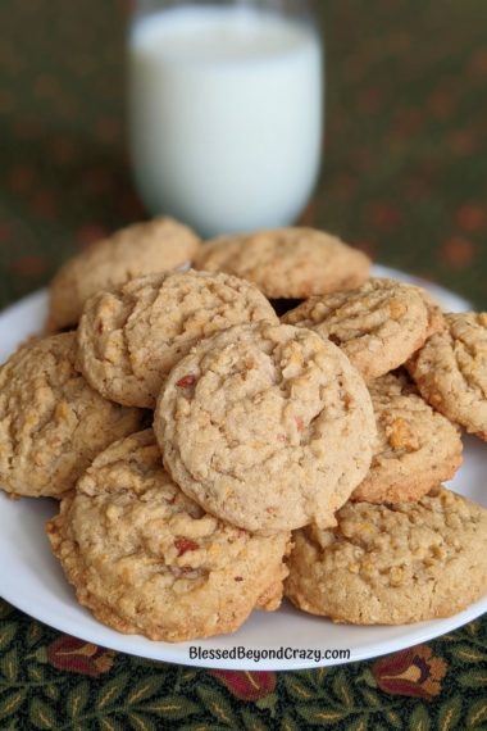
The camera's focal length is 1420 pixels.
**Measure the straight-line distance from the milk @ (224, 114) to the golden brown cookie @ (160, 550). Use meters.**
~0.229 meters.

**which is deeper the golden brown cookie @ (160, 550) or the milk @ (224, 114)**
The milk.

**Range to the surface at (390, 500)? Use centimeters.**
~39.3 centimeters.

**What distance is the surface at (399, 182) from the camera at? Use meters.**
~0.647 meters.

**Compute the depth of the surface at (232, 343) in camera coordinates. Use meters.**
~0.389 meters.

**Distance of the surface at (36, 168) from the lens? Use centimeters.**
~64.8 centimeters.

